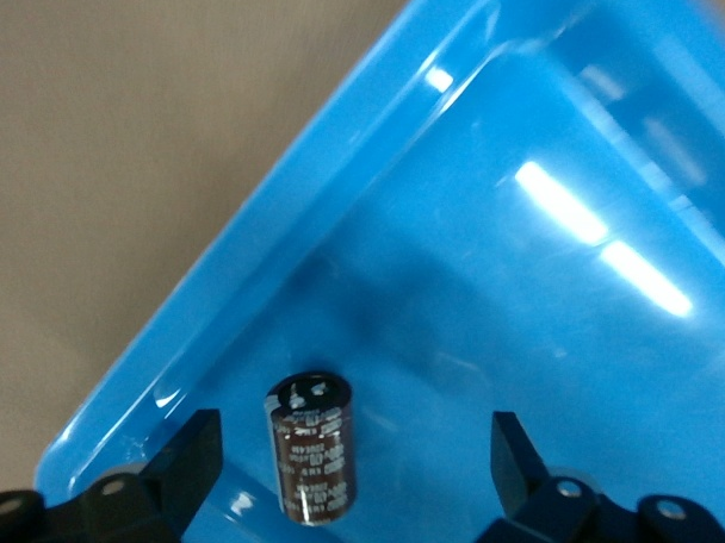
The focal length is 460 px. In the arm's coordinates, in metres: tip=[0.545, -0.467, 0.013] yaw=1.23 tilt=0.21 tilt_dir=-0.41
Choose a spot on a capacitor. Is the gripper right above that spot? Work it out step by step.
Capacitor: at (308, 405)
Where the gripper would land: (356, 436)
Offset right in the picture ≈ -0.015 m
Offset up in the picture ≈ 0.017 m
Picture right, in the arm's axes = (cos(yaw), sin(yaw)) = (cos(1.23), sin(1.23)) = (0.334, 0.942)
Picture up, in the arm's axes = (-sin(yaw), cos(yaw)) = (-0.942, 0.334)
Move = offset right × picture right + offset up × picture up = -0.015 × (0.334, 0.942) + 0.017 × (-0.942, 0.334) = (-0.021, -0.008) m
Target = tip + move = (0.545, -0.467) + (-0.021, -0.008) = (0.524, -0.475) m
Length of the move = √((-0.021)² + (-0.008)²) = 0.022 m
Lined up (within 0.02 m)? 0.022 ≥ 0.02, so no
